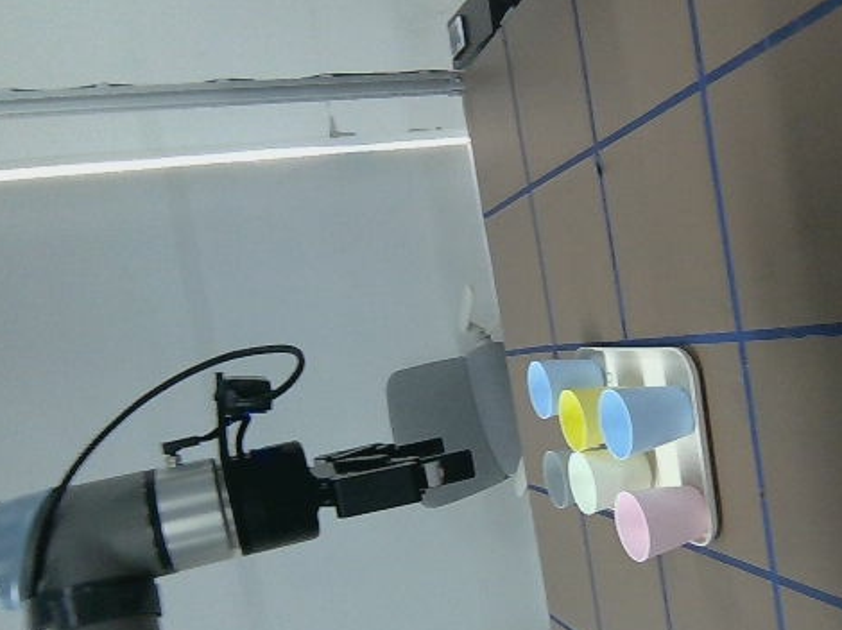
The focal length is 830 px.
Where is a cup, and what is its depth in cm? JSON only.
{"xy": [660, 519], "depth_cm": 87.6}
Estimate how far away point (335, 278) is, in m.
2.543
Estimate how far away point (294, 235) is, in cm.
251.0
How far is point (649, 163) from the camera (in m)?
0.893
